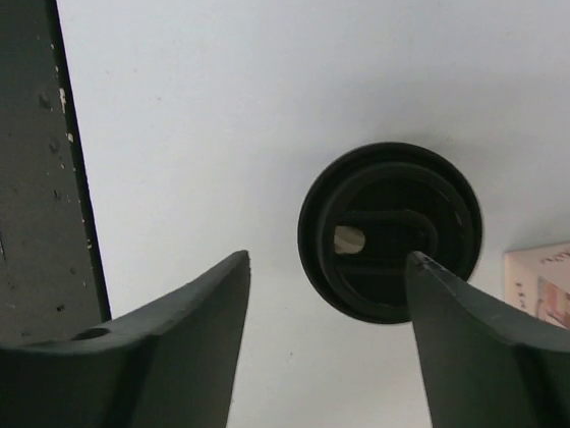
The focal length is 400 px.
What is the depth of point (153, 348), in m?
0.070
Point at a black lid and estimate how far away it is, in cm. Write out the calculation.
Position in the image: (388, 201)
Opposite edges: (312, 282), (462, 176)
Span in the image = √((462 − 312)² + (282 − 176)²) = 184 px
Actual span ≈ 8.6 cm
Distance = focal length × actual span ÷ span in the image = 400 × 8.6 ÷ 184 = 18.7 cm
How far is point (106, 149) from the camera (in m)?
0.273
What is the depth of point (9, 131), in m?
0.265
